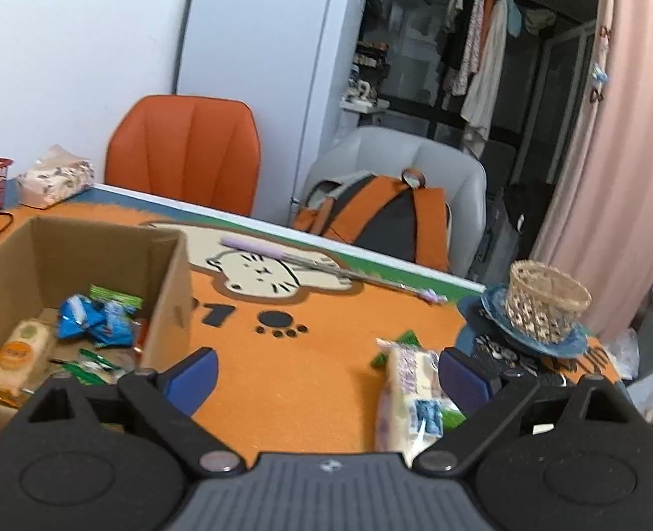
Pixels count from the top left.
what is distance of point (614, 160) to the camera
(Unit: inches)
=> 47.9
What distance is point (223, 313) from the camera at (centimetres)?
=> 36.8
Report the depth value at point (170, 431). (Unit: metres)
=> 0.066
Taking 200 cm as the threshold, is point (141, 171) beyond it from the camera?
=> No.
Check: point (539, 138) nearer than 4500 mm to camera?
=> Yes.
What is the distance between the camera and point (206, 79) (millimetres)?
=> 1062
